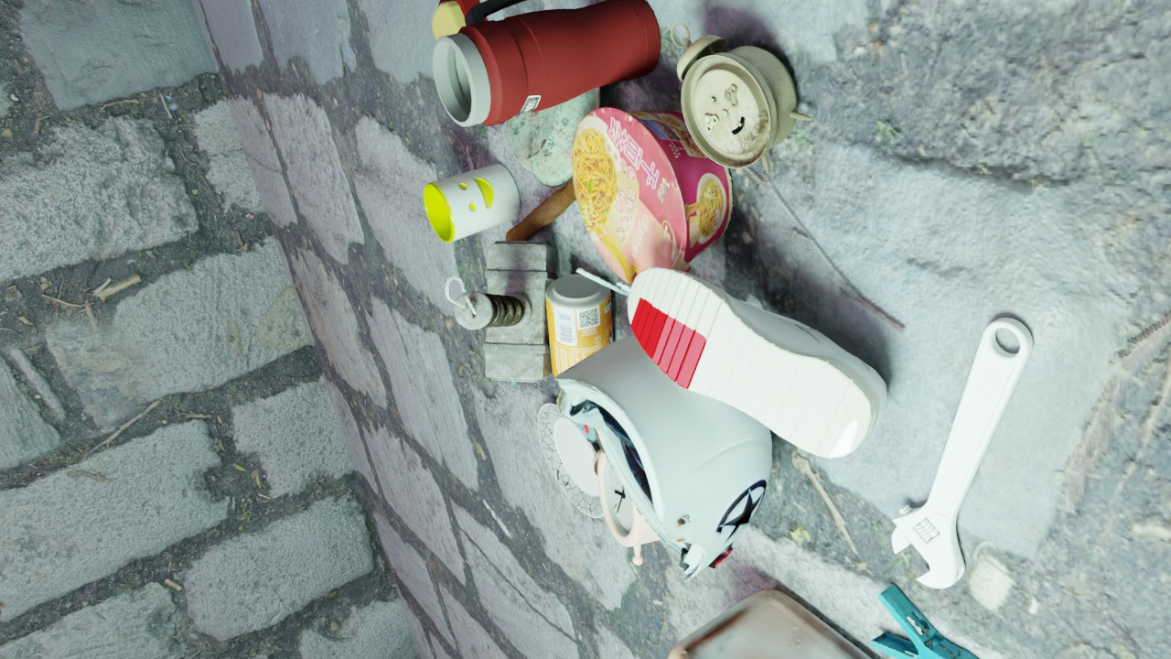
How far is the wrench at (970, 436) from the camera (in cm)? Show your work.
Opposite edges: (1004, 315), (923, 585)
Real span parallel to the image plane ≈ 22.0 cm
Span in pixels = √((1004 − 923)² + (585 − 315)²) = 282 px
Focal length ≈ 840 px
Depth = focal length × real span ÷ span in pixels = 840 × 22.0 ÷ 282 = 65.5 cm
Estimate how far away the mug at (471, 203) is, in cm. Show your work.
Opposite edges: (426, 216), (517, 186)
Real span parallel to the image plane ≈ 12.9 cm
Span in pixels = √((517 − 426)² + (216 − 186)²) = 96 px
Depth = focal length × real span ÷ span in pixels = 840 × 12.9 ÷ 96 = 112.9 cm
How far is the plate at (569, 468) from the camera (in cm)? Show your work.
Opposite edges: (555, 404), (592, 518)
Real span parallel to the image plane ≈ 18.3 cm
Span in pixels = √((592 − 555)² + (518 − 404)²) = 120 px
Depth = focal length × real span ÷ span in pixels = 840 × 18.3 ÷ 120 = 128.1 cm
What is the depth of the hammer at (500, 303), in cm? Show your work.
Opposite edges: (500, 241), (500, 381)
Real span parallel to the image plane ≈ 16.0 cm
Span in pixels = 381 − 241 = 140 px
Depth = focal length × real span ÷ span in pixels = 840 × 16.0 ÷ 140 = 96.0 cm
